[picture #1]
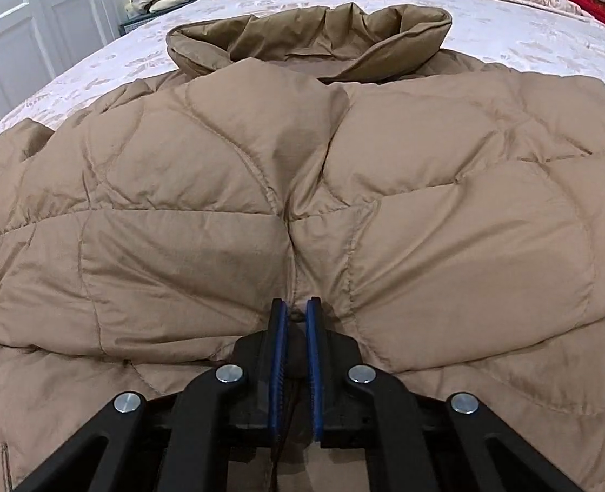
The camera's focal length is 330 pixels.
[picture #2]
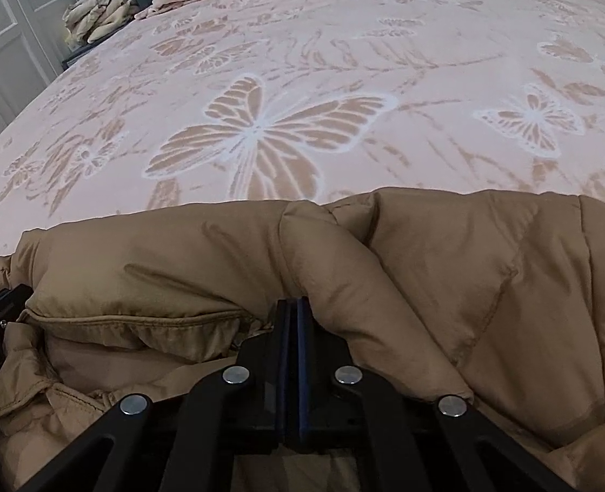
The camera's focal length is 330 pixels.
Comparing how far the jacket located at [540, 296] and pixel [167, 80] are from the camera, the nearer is the jacket located at [540, 296].
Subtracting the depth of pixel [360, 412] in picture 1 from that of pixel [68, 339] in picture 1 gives 3.6 cm.
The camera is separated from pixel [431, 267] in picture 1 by 10.8 cm.
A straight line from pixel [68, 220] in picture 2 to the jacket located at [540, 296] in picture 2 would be 24.1 cm long.
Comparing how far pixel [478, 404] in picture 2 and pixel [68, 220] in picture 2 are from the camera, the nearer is pixel [478, 404] in picture 2.
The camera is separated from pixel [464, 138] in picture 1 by 12.4 cm.
